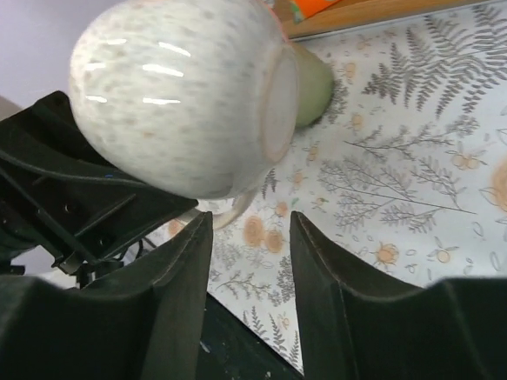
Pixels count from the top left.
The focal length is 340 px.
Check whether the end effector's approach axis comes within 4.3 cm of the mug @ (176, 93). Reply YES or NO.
NO

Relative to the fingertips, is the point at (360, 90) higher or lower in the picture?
In the picture, the point at (360, 90) appears higher than the fingertips.

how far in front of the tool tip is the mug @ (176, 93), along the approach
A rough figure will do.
2 cm ahead.

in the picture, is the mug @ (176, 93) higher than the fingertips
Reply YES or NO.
YES.

